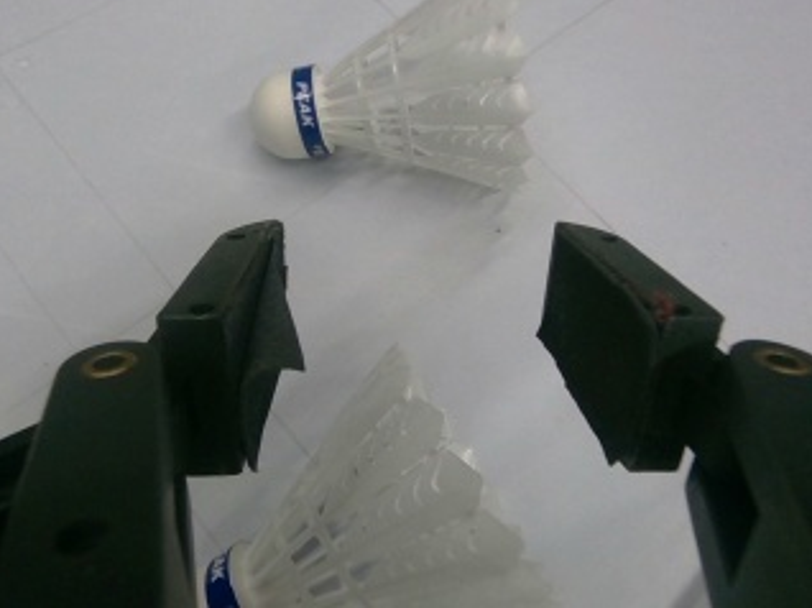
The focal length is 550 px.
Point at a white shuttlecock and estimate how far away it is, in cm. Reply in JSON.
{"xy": [420, 103], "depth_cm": 15.3}
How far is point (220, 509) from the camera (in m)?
0.144
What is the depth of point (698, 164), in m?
0.199
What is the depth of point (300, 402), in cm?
15.5
